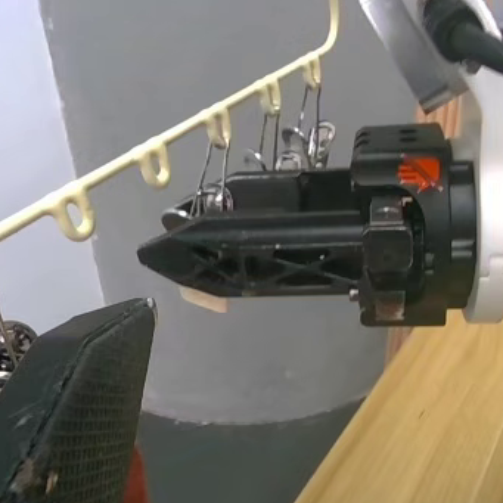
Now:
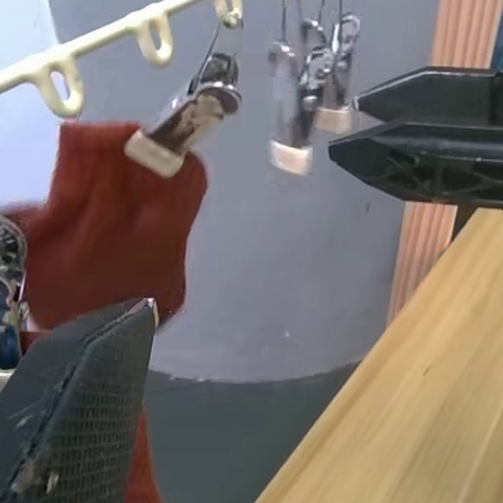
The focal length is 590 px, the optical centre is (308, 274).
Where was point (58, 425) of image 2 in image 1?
on the gripper
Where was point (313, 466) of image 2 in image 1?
out of view
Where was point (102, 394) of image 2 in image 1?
on the gripper
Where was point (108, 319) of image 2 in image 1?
on the gripper
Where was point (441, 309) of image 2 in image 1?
[434, 352]
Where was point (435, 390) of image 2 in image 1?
[431, 432]
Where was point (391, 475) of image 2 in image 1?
out of view
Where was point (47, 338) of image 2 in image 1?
on the gripper
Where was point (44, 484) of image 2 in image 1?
on the gripper
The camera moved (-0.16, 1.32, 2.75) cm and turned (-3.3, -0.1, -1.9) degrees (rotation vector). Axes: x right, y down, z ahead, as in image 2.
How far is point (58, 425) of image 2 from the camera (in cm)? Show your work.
Match in image 1: it moves with the camera, so can't triangulate
Depth by eye ~ 6.5 cm
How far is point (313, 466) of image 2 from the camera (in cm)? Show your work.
Match in image 1: out of view, so can't triangulate
Depth by eye ~ 34.7 cm
